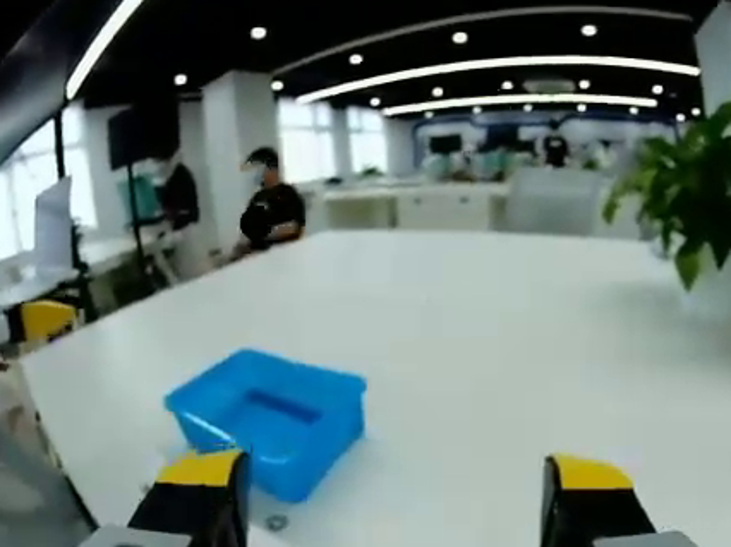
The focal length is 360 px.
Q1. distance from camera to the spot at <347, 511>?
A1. 23.0 cm

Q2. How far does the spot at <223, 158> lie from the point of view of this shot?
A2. 367.1 cm

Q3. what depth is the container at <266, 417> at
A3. 34.8 cm

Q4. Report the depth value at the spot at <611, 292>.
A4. 55.5 cm

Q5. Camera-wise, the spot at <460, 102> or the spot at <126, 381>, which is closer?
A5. The spot at <126, 381>

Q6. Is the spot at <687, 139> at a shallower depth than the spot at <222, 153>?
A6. Yes

